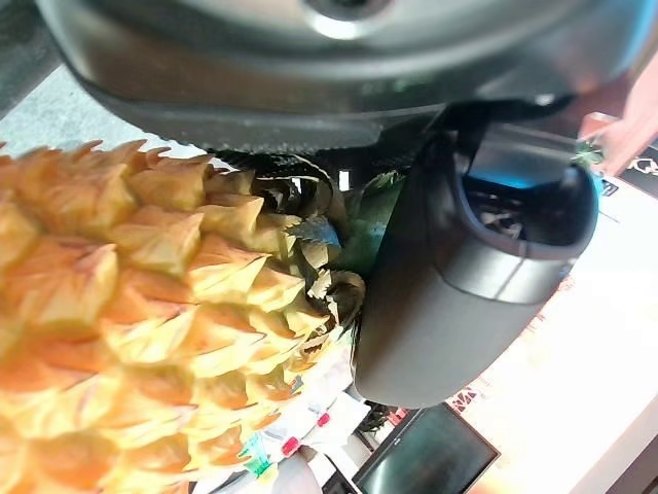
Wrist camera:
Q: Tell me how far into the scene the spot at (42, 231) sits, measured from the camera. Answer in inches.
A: about 3 inches
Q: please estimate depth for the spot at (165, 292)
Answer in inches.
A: about 3 inches
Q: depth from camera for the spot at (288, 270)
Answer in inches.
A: about 3 inches
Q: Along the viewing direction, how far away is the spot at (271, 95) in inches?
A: about 2 inches
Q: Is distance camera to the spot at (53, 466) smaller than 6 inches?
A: yes
